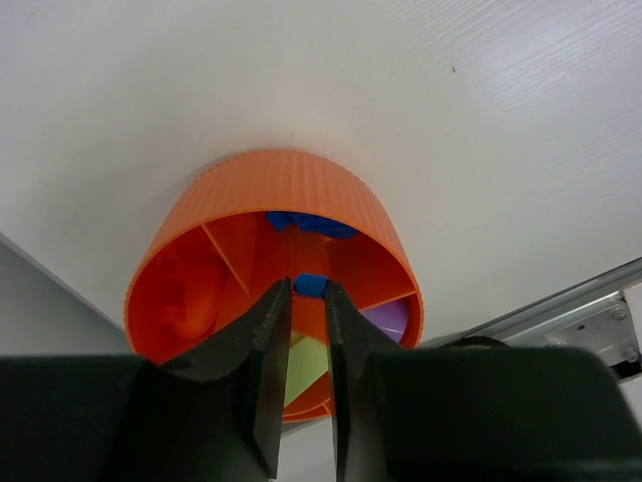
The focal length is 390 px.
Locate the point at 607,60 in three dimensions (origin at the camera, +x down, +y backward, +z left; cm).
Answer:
(-10.3, -22.3, -16.2)

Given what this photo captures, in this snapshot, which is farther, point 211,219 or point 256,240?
point 256,240

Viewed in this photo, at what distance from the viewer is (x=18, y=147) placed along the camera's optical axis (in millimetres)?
231

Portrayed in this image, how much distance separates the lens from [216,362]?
2.92 inches

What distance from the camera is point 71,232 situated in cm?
26.4

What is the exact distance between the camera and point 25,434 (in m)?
0.030

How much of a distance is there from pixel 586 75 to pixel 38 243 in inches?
14.34

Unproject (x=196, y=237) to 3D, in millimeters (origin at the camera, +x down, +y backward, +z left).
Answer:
(-2, -223, 73)

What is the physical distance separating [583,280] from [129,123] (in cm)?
34.8

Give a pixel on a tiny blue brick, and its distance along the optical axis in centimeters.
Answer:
(310, 284), 14.4 centimeters

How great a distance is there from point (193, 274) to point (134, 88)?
0.355ft

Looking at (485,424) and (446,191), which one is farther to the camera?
(446,191)

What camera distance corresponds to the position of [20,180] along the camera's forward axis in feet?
0.794

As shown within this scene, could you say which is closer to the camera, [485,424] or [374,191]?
[485,424]

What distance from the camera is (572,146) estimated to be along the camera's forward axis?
0.250 m

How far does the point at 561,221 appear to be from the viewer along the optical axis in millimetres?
281

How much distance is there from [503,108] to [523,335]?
199 millimetres

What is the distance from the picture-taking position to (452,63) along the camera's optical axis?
0.219 meters
